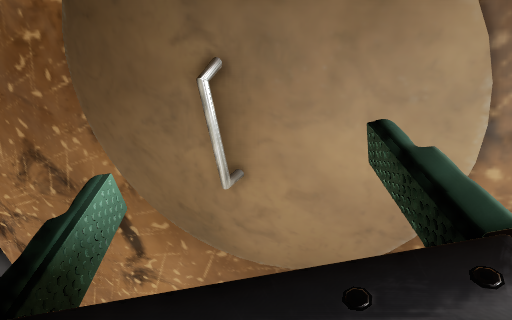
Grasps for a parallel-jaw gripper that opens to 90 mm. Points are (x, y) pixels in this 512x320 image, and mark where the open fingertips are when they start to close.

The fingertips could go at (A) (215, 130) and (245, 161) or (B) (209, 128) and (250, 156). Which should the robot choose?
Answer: B

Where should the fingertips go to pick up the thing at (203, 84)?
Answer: [[205, 125], [248, 121]]

